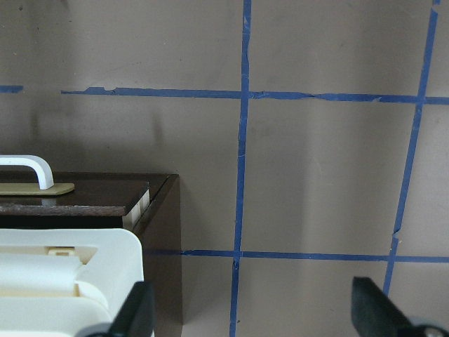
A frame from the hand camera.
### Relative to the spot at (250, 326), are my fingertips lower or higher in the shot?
Higher

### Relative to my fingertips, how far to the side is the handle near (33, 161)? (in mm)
Left 214 mm

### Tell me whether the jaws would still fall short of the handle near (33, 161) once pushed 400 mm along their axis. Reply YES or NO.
NO

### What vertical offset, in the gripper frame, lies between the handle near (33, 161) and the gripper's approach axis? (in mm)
Up 44 mm

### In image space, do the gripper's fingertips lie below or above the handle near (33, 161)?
Below

